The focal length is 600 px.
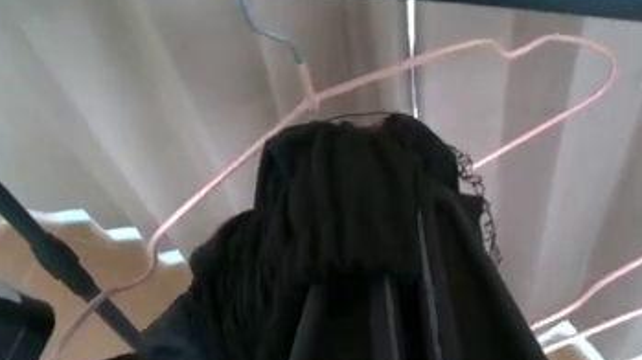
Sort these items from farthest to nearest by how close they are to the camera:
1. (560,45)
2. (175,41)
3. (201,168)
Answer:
(201,168) → (175,41) → (560,45)

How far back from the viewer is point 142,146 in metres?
1.14

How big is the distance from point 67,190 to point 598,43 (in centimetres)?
118.8

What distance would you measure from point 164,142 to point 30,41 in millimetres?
264

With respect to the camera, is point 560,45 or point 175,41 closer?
point 560,45

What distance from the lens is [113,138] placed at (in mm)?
1148

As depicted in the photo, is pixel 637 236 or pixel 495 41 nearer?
pixel 495 41

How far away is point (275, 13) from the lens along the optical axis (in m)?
0.77

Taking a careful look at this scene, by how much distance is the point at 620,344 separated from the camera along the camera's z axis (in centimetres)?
115.0

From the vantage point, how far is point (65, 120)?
1.14 metres

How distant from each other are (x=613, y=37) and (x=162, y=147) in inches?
30.57

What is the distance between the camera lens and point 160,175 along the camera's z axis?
119.8cm

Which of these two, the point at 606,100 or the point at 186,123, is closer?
the point at 606,100

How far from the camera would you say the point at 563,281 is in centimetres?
105.5

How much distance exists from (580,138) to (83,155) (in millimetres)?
942

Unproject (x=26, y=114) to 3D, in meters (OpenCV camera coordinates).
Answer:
(-0.560, -0.124, 1.175)

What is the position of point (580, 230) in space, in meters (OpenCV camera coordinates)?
(0.420, 0.081, 0.936)

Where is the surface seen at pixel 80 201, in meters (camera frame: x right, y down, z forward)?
(-0.569, 0.052, 1.445)

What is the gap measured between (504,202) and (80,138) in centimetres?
81.1

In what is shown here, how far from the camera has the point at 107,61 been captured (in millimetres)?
962

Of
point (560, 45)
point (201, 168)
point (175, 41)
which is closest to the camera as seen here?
point (560, 45)

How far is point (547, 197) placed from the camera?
84.1 cm

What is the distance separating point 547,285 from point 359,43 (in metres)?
0.58
